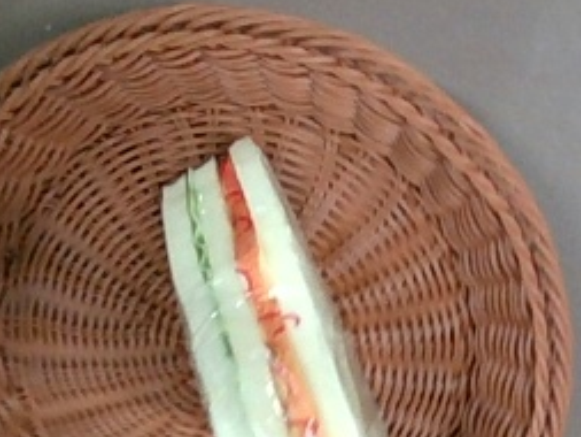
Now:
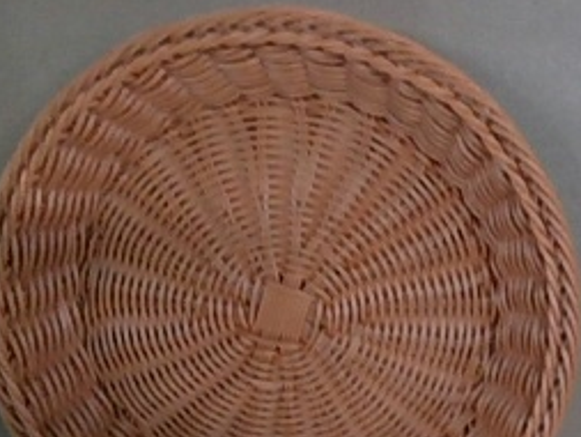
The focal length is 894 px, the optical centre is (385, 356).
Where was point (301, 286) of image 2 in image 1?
hidden
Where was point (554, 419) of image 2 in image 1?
out of view
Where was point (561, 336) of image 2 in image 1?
out of view
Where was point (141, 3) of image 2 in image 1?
out of view
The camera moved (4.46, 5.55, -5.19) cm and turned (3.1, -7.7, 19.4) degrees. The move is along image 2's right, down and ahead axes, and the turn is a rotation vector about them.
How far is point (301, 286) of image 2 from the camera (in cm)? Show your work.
Match in image 1: hidden, so can't triangulate
Depth: about 46.4 cm
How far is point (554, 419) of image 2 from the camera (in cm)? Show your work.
Match in image 1: out of view, so can't triangulate
Depth: about 43.5 cm
